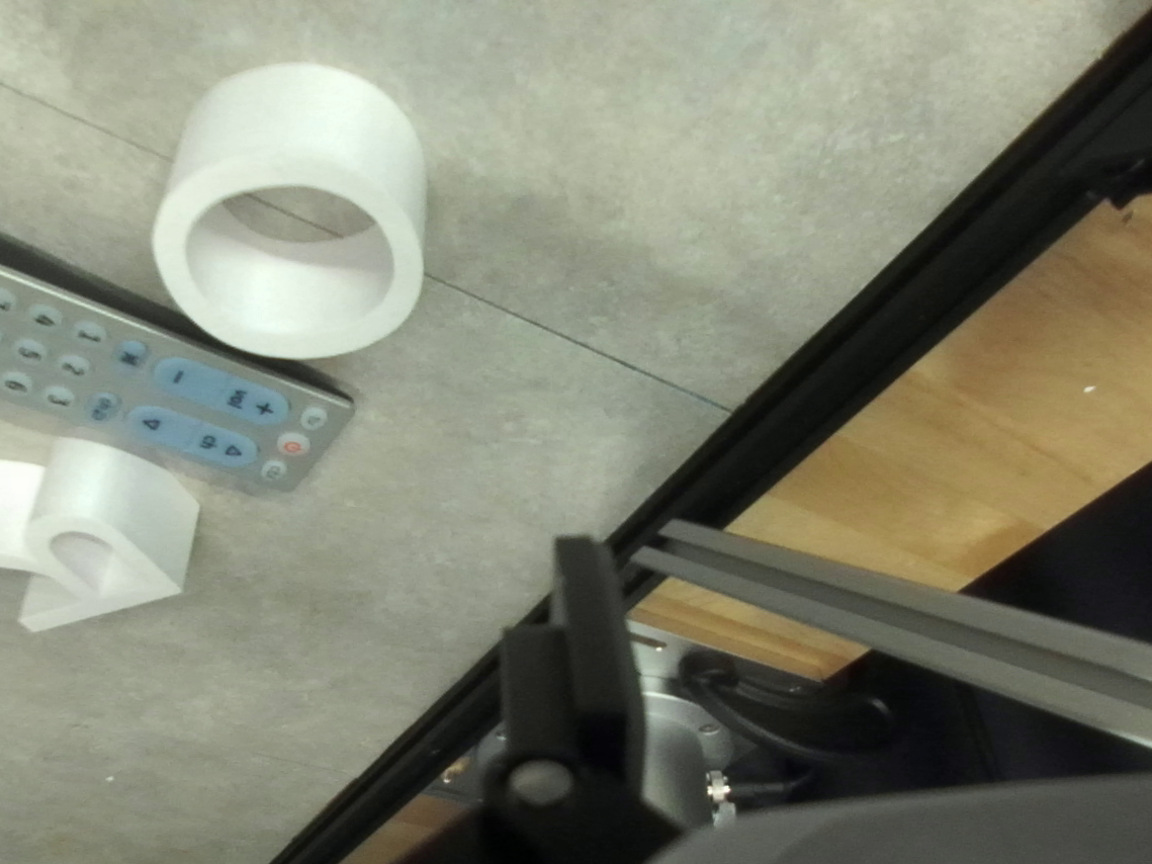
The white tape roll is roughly 0.061 metres across.
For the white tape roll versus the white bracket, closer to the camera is the white tape roll.
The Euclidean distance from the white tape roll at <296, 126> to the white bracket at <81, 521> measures 0.154 metres.
